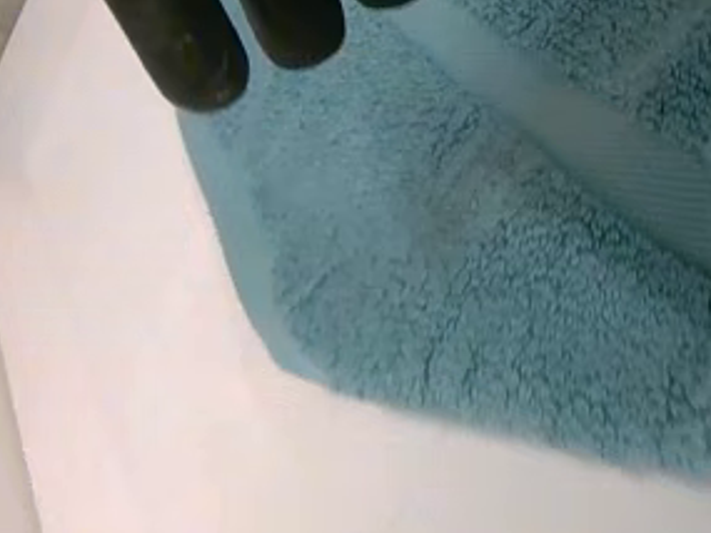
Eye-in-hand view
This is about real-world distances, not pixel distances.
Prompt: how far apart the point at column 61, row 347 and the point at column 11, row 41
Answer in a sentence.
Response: I'd say 30.4 centimeters.

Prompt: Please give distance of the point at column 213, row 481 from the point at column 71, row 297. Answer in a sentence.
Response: They're about 16.8 centimeters apart.

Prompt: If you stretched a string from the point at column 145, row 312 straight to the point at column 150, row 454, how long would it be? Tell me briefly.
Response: Around 5.4 centimeters, point to point.

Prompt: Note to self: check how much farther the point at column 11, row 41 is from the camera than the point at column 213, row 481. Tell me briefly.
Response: 36.1 centimeters more distance.

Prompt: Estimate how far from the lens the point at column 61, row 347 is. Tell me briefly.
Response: Maybe 43.6 centimeters.

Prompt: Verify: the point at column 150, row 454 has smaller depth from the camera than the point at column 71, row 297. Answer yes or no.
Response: Yes

